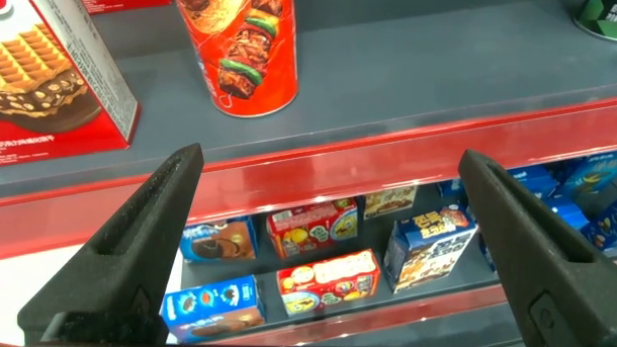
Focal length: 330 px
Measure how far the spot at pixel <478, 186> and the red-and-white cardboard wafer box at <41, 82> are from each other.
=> About 0.221 metres.
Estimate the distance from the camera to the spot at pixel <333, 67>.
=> About 0.267 metres.
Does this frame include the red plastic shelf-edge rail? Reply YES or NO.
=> YES.
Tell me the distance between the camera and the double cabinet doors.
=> Not found.
